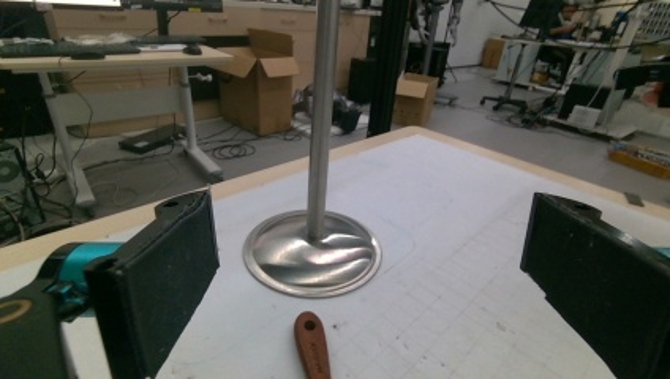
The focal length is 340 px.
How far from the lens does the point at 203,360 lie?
253 millimetres

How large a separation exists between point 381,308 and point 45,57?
147.4 cm

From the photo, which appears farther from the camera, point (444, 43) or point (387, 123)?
point (444, 43)

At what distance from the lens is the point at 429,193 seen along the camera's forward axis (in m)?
0.511

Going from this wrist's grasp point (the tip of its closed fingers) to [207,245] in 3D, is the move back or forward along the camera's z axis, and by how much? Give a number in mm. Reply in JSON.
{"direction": "back", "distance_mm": 29}

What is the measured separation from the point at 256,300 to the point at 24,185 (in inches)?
57.45

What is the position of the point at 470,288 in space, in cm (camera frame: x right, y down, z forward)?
(13.4, 9.8, 34.0)

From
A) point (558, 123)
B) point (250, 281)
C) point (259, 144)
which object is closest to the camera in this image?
point (250, 281)

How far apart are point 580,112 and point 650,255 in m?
3.844

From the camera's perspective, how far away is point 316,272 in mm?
337

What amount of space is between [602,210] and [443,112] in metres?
3.085

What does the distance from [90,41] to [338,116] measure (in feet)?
5.171

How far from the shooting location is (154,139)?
212.9cm

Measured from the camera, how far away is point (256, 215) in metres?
0.427

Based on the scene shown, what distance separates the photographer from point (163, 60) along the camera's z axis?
52.89 inches

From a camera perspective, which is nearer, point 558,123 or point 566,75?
point 558,123

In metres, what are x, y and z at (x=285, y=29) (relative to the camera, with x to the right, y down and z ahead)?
(-0.400, -1.284, 2.736)

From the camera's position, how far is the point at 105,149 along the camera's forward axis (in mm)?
2034

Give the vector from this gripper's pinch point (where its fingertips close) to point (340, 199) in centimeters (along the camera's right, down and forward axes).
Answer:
(-0.2, 0.7, 36.2)

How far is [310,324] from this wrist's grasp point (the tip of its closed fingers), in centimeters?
19.7

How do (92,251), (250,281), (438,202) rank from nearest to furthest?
(92,251), (250,281), (438,202)

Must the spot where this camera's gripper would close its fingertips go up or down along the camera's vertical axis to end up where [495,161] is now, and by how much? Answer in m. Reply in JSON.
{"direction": "up", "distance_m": 0.060}

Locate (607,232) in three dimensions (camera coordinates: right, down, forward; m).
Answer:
(0.056, 0.009, 0.069)

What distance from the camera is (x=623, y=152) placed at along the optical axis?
8.487 ft

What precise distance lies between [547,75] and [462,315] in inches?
197.30

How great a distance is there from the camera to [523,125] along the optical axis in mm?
3256

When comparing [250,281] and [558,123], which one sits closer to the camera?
[250,281]
